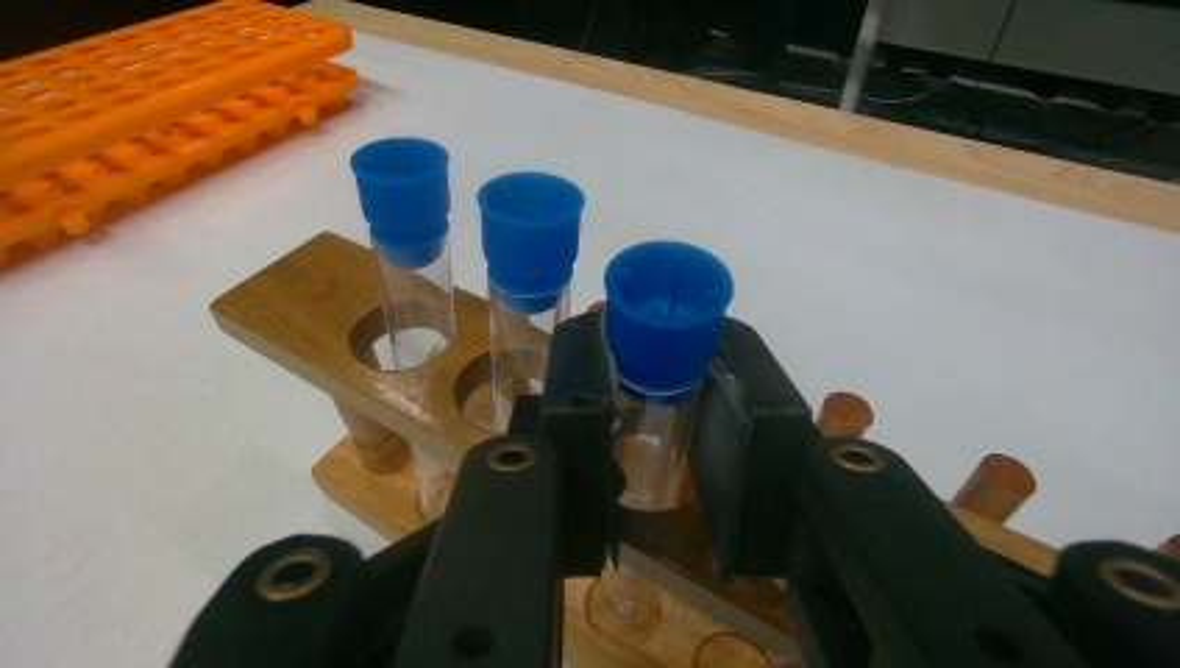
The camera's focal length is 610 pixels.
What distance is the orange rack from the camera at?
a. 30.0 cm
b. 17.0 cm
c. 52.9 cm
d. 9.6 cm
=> a. 30.0 cm
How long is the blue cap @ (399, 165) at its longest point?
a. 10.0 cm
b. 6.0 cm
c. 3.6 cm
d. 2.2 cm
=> d. 2.2 cm
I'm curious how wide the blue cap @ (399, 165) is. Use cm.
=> 1.4 cm
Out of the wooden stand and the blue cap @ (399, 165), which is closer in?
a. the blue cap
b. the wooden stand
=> a. the blue cap
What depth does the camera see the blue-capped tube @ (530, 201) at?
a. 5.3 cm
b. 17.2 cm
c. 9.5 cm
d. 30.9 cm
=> c. 9.5 cm
